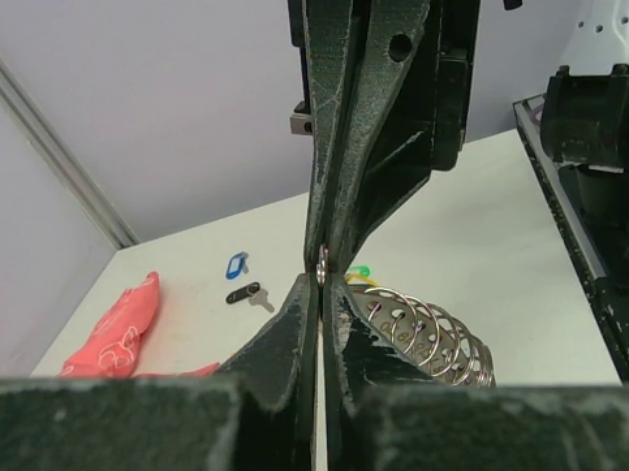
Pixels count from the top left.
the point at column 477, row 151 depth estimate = 68.3 centimeters
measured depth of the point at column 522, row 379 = 39.2 centimeters
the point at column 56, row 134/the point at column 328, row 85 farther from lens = the point at column 56, row 134
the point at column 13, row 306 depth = 74.4 centimeters
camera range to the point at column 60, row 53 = 77.4 centimeters
